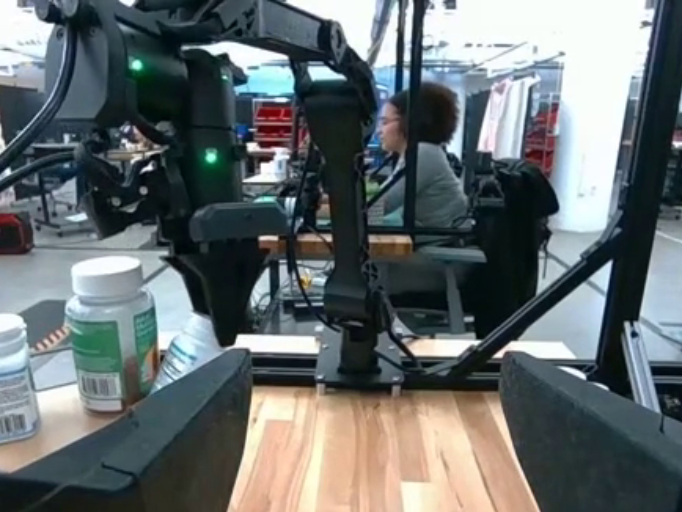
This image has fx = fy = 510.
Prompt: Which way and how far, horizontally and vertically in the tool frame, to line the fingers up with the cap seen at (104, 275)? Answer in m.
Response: Left by 0.185 metres, then down by 0.065 metres.

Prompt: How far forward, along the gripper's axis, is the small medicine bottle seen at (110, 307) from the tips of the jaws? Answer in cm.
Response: Approximately 25.5 centimetres.

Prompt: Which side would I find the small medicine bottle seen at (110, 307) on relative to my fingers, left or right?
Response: Left.

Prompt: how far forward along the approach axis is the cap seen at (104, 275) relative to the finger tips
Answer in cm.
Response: Approximately 25.8 centimetres.

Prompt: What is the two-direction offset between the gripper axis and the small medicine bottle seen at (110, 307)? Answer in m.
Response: Left by 0.183 metres, then down by 0.089 metres.

